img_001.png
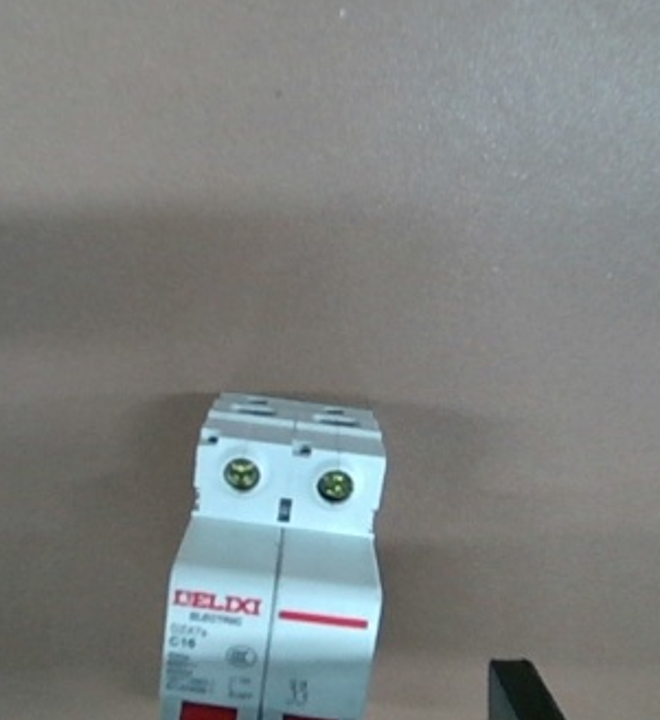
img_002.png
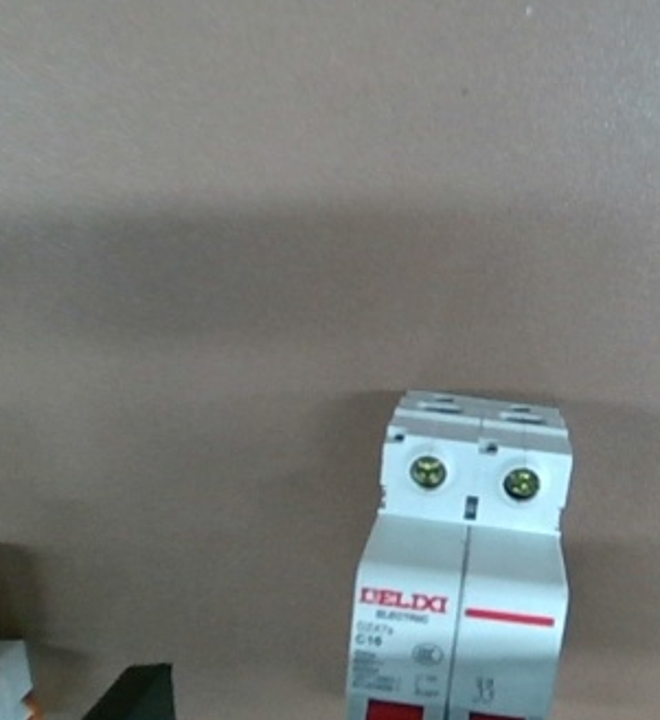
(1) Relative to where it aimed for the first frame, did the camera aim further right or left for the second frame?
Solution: left
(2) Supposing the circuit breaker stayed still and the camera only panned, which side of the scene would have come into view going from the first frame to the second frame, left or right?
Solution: left
